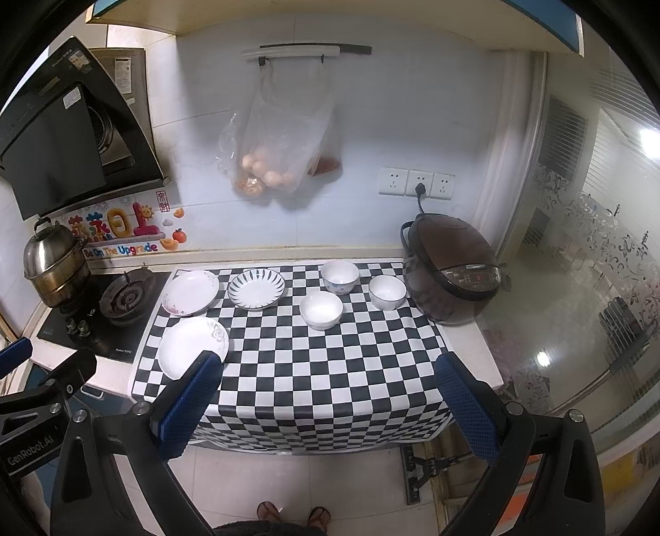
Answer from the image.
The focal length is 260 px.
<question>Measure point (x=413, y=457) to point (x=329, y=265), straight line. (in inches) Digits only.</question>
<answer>38.5</answer>
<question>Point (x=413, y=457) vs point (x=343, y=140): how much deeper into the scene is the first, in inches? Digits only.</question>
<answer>9.4</answer>
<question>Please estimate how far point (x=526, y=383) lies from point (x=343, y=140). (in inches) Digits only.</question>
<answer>35.3</answer>
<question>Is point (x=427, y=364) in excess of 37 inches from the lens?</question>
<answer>No</answer>
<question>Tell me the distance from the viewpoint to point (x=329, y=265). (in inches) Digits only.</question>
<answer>30.2</answer>
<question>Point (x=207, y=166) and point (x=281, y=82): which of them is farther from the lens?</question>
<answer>point (x=207, y=166)</answer>
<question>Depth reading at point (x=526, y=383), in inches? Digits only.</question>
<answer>21.1</answer>
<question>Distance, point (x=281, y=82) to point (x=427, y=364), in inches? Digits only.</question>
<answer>32.0</answer>
